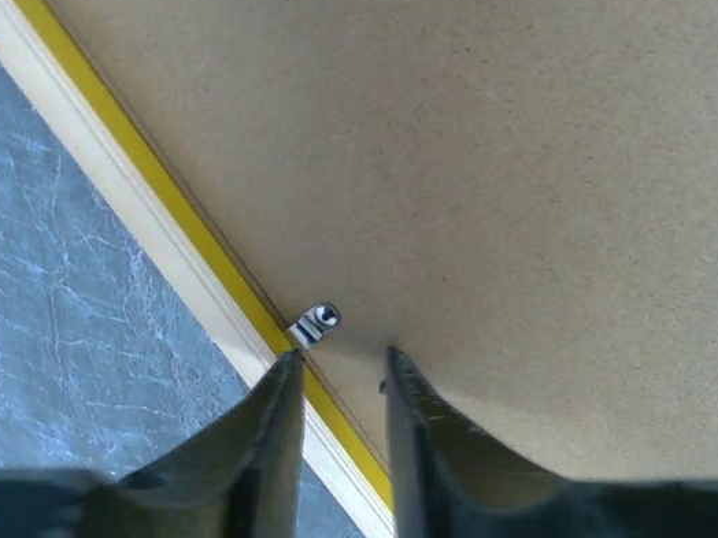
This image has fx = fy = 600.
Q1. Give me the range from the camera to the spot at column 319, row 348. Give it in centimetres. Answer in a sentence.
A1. Relative to the camera, the spot at column 319, row 348 sits at a depth of 15.8 centimetres.

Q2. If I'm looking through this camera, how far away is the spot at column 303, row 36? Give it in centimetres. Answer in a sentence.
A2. The spot at column 303, row 36 appears at a camera distance of 11.7 centimetres.

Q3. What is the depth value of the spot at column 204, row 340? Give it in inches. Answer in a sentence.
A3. In this image, the depth of the spot at column 204, row 340 is roughly 7.4 inches.

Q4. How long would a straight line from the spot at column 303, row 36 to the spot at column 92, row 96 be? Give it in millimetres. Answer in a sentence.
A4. The 3D distance between the spot at column 303, row 36 and the spot at column 92, row 96 comes to 56 millimetres.

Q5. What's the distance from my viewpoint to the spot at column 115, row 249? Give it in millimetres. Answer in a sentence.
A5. The spot at column 115, row 249 appears at a camera distance of 180 millimetres.

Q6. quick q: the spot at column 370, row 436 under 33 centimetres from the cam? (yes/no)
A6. yes

